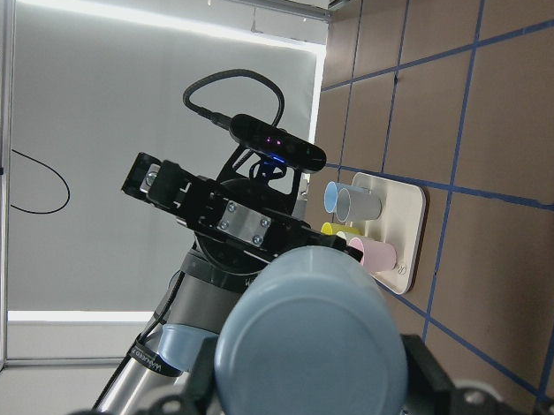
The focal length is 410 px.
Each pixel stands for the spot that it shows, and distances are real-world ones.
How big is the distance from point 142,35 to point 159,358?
126.6 centimetres

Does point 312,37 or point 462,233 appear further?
point 312,37

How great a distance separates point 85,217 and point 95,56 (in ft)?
1.806

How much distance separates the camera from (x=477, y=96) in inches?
26.04

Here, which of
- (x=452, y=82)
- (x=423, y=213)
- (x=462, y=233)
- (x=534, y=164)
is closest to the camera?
(x=534, y=164)

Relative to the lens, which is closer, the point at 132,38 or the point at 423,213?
the point at 423,213

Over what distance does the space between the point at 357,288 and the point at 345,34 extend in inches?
47.84

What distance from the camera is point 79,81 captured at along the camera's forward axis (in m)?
1.361

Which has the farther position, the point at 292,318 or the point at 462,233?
the point at 462,233

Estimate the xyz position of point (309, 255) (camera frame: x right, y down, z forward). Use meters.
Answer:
(0.013, 0.018, 0.157)

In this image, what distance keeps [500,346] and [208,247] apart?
50.7 centimetres

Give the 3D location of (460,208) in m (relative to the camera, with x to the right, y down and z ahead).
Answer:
(0.309, 0.002, 0.683)

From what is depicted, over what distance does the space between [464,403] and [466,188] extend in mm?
633

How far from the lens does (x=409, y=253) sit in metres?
0.812

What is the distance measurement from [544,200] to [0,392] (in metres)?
1.540

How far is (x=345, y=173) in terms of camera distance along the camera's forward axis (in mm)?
1135

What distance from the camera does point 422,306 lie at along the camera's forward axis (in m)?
0.764

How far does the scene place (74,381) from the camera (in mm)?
1344

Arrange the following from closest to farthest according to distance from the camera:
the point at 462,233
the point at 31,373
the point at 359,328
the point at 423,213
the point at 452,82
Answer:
1. the point at 359,328
2. the point at 462,233
3. the point at 452,82
4. the point at 423,213
5. the point at 31,373

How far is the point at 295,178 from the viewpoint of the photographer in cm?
33.6

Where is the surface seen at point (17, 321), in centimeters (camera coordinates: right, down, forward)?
(-93.6, 41.3, 148.3)

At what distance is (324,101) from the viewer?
4.348 feet

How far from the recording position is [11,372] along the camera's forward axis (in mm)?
1319
